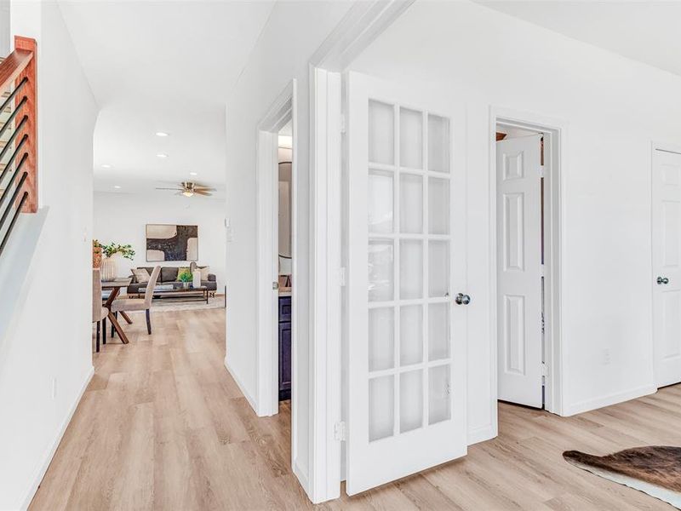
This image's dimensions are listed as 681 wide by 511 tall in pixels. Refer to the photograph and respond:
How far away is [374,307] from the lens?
76.7 inches

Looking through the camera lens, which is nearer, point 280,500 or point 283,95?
point 280,500

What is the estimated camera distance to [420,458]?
2.06 metres

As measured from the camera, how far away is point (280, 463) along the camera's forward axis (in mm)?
2205

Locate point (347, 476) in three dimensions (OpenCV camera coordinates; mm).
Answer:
(36, 1037, 1869)

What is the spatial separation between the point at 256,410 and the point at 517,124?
8.79 ft

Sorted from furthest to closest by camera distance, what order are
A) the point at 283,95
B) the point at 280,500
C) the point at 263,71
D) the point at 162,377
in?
the point at 162,377 > the point at 263,71 > the point at 283,95 > the point at 280,500

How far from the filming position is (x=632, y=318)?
10.0 feet

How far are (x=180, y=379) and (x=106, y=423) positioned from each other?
3.05ft

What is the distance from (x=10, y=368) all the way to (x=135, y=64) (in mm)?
2605

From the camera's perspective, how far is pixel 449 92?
7.39ft

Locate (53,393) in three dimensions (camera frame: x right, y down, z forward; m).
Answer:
(-1.67, 0.80, 2.39)

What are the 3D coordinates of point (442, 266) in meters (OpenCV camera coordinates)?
(0.56, 0.06, 2.18)

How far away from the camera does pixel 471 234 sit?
7.87 feet

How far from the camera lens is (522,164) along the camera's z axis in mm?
2955

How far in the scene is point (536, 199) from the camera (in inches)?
113

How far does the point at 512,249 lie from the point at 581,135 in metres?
0.95

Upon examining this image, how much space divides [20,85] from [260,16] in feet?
4.73

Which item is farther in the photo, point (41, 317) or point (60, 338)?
point (60, 338)

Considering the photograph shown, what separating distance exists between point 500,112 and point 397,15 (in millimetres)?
1320

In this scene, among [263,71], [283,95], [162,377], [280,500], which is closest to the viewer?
[280,500]

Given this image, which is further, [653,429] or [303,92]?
[653,429]

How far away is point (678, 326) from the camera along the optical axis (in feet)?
11.2
